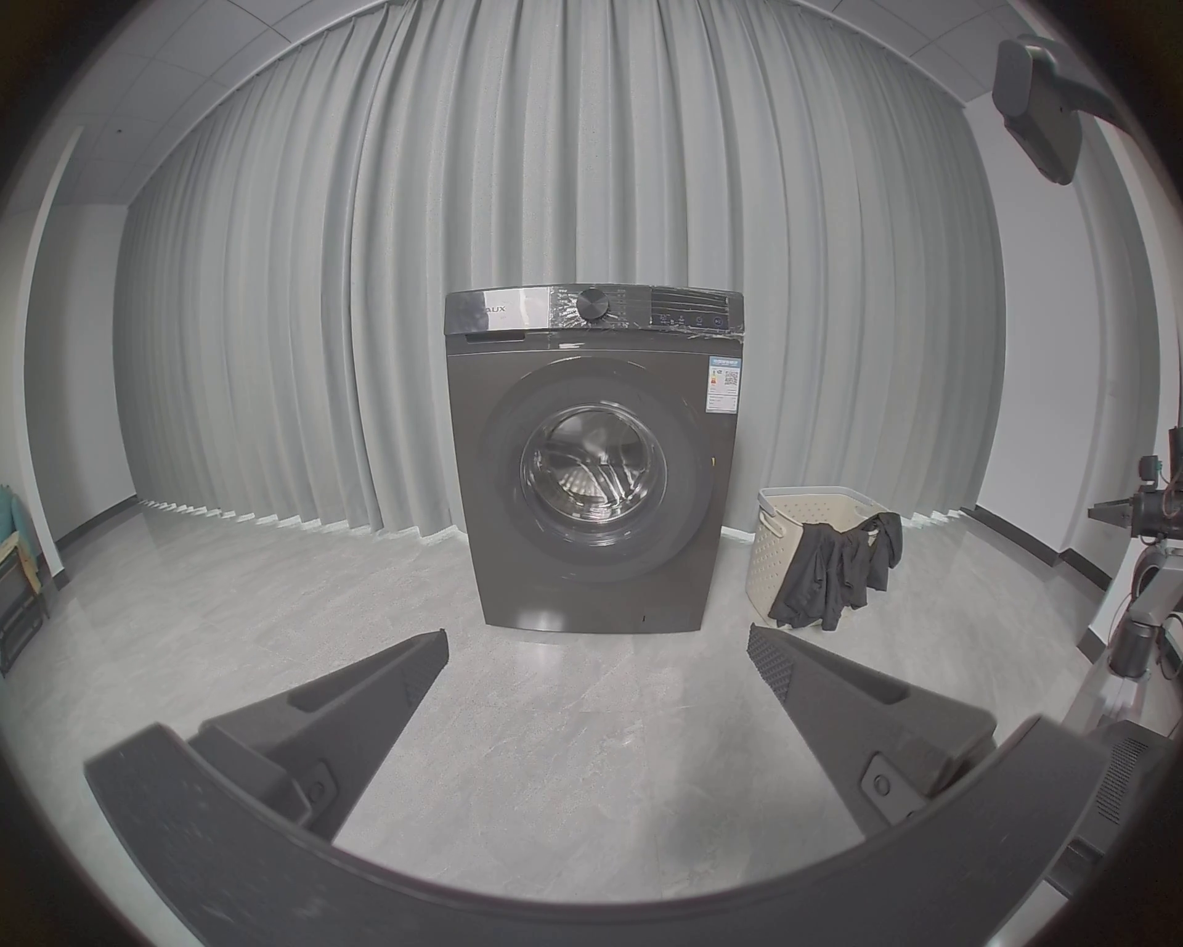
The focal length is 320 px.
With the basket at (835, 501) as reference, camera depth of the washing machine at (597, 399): closer.
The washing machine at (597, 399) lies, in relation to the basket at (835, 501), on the left side of it in the image.
